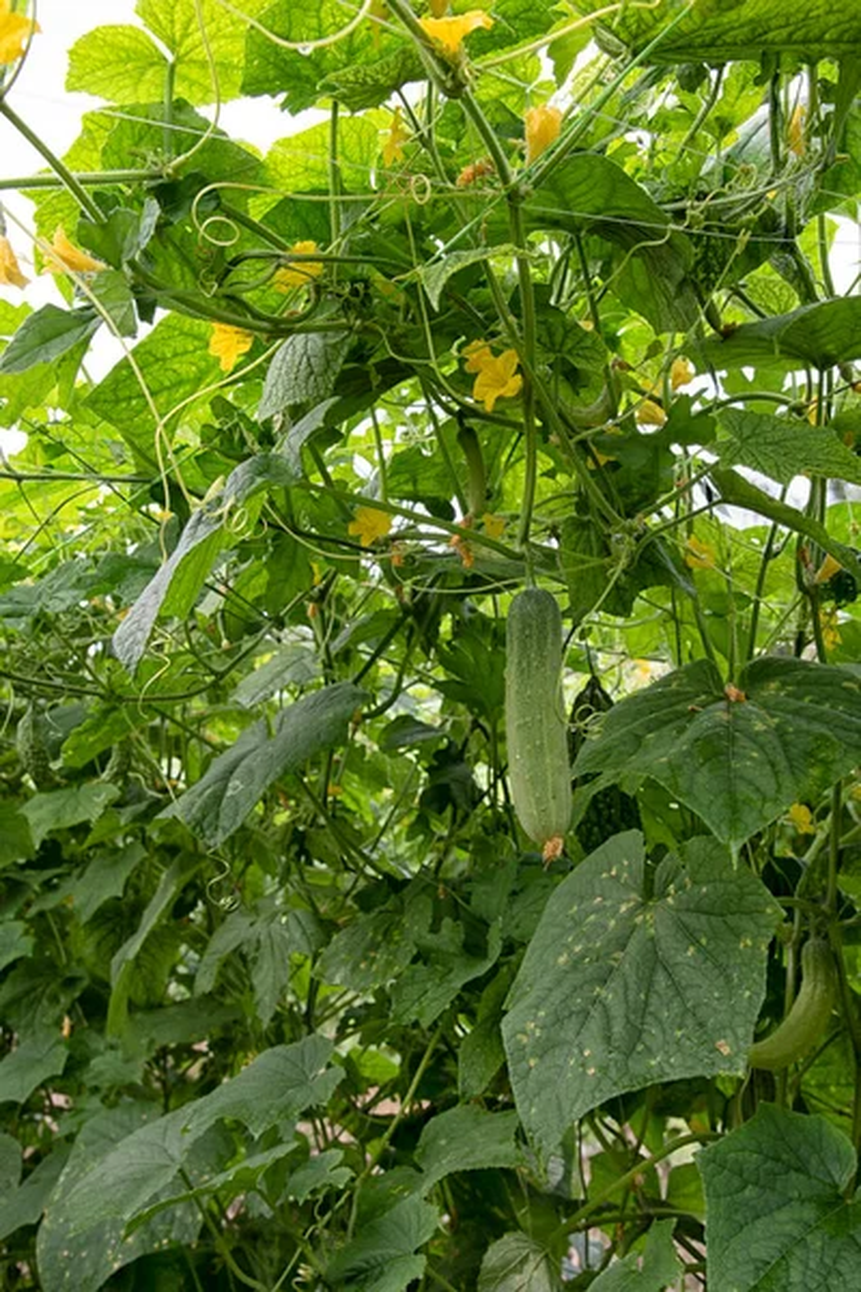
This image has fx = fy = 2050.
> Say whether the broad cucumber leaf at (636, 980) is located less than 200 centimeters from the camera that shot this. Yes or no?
yes
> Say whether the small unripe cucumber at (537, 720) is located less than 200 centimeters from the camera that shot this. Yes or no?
yes
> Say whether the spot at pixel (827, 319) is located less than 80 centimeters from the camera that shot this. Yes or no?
no
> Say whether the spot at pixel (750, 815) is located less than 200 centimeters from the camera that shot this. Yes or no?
yes
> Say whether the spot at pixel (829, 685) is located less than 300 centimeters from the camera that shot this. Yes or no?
yes
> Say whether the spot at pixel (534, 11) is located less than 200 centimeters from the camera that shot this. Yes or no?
yes
